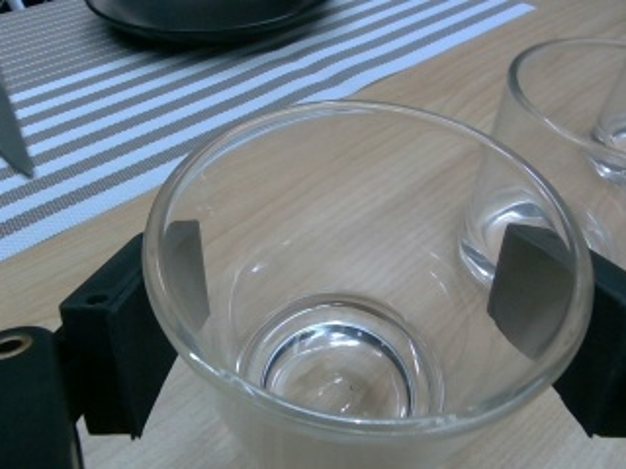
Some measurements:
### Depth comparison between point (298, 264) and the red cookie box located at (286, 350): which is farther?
Not in frame.

### What's the distance between point (190, 442) and point (296, 264)? Use metres. Round it.
0.07m.

### Distance of point (145, 112) from the lens? Use metres. Round it.
0.27m.

### Which is the far one, point (204, 256) or the striped mat located at (186, 96)?
The striped mat located at (186, 96).

